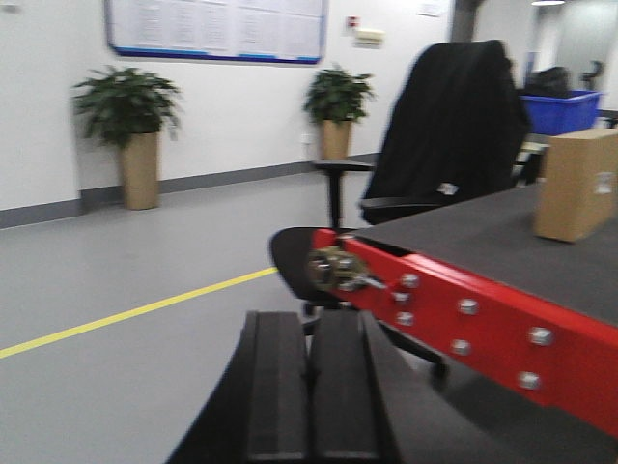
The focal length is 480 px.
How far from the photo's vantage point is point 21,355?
6.177 feet

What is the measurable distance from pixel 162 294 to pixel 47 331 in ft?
1.660

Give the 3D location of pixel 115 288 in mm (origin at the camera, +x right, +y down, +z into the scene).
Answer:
(-953, 347, 2373)

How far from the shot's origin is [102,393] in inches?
64.35

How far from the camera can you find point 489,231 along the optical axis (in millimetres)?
840

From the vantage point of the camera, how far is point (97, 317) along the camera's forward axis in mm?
2099

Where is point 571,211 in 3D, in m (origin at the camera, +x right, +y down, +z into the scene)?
(0.434, -0.012, 0.799)

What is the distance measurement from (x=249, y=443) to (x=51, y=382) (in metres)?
1.917

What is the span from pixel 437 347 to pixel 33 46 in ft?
10.437

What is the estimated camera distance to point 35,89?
9.817 feet

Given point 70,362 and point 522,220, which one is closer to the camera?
point 522,220

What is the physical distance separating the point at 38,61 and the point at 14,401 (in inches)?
85.60

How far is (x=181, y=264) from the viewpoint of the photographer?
2.599m

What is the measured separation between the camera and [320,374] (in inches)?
3.78

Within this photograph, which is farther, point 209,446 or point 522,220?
point 522,220

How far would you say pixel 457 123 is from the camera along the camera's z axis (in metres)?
1.600

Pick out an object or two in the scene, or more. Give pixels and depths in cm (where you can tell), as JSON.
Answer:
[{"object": "black jacket", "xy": [450, 117], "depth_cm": 160.8}, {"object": "blue bin", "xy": [560, 108]}, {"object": "table", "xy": [463, 243], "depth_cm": 78.0}, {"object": "small white label", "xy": [604, 182]}, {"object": "package", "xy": [577, 184], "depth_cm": 79.0}, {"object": "brassy metal fitting", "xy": [334, 268], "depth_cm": 72.7}]

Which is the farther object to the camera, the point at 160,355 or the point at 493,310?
the point at 160,355
